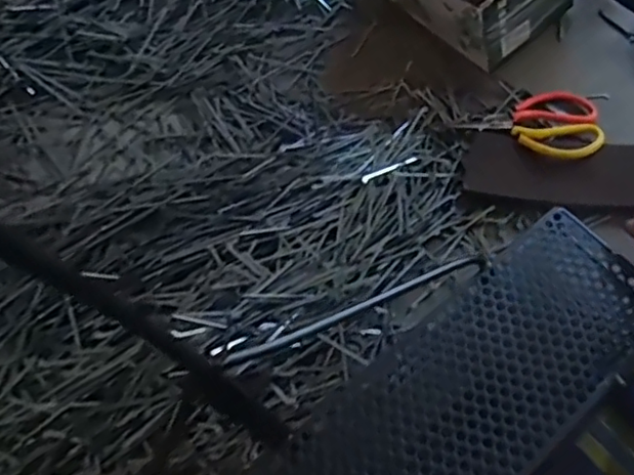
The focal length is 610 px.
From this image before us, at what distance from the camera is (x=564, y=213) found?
1.794 ft

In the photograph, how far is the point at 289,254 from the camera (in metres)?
0.660

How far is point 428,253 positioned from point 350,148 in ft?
0.505

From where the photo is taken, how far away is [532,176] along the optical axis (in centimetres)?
65.0

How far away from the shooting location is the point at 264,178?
2.299ft

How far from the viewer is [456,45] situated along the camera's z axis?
753mm

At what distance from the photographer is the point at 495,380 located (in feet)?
1.651

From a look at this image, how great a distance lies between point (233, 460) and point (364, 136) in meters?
0.348

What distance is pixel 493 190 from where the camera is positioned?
25.71 inches

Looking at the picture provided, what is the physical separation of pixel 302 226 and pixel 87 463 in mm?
271

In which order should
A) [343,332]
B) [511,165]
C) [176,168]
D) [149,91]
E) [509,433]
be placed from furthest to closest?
[149,91], [176,168], [511,165], [343,332], [509,433]

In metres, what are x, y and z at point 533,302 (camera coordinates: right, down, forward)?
(0.189, 0.057, 0.523)

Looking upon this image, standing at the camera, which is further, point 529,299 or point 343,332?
point 343,332

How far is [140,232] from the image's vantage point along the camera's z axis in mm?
706

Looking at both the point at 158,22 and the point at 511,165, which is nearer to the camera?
the point at 511,165

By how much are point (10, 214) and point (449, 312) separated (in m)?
0.533

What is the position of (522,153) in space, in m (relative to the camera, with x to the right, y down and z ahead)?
(0.234, -0.094, 0.661)

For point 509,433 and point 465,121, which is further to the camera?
point 465,121

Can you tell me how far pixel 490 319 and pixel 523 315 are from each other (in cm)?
2.9

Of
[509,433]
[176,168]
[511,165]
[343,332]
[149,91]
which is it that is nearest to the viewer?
[509,433]

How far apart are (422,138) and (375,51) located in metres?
0.172

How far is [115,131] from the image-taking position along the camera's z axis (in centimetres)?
83.3

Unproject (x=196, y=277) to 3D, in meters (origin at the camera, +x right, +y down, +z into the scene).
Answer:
(-0.113, 0.035, 0.669)
